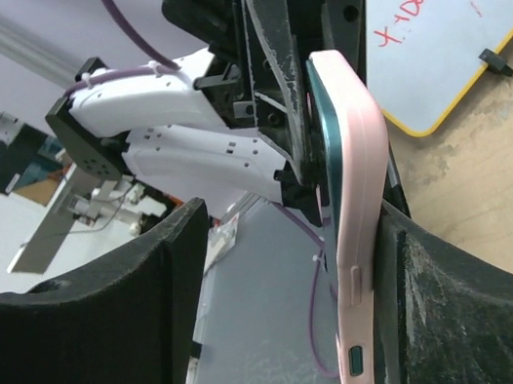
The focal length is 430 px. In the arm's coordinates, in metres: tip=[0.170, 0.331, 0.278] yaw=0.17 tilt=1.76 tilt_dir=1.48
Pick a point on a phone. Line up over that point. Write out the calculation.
Phone: at (348, 111)
Spot straight below the gripper: right of the image
Gap right in the image ≈ 0.045 m (as if seen from straight overhead; perspective puts the point's pixel left of the landing spot)
Gap up in the image ≈ -0.016 m
Image right, in the arm's axes = (cos(yaw), sin(yaw)) = (cos(0.17), sin(0.17)) = (0.986, 0.169)
Image up, in the arm's axes = (-sin(yaw), cos(yaw)) = (-0.169, 0.986)
Move = gap right * image right + gap up * image up = 0.045 * (0.986, 0.169) + (-0.016) * (-0.169, 0.986) = (0.047, -0.008) m
Target = tip + move = (0.170, 0.331) + (0.047, -0.008) = (0.217, 0.323) m
Distance to move = sqrt(0.047^2 + (-0.008)^2) = 0.048 m
Lined up before the move (within 0.02 m)? 0.048 >= 0.02, so no
